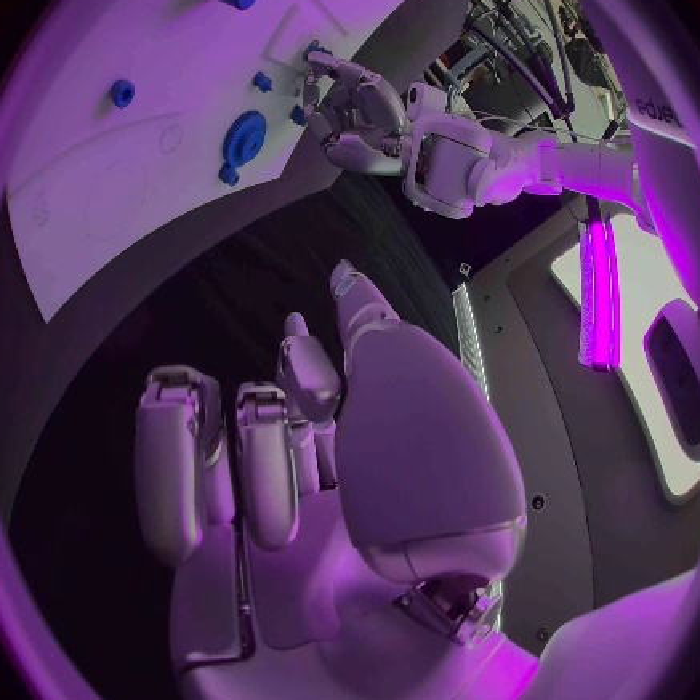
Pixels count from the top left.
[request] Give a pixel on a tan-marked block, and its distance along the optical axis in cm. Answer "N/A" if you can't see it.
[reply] N/A
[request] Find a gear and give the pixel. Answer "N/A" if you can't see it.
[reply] (242, 140)
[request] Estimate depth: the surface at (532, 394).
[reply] 116.3 centimetres
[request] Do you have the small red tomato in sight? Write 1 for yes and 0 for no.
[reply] 0
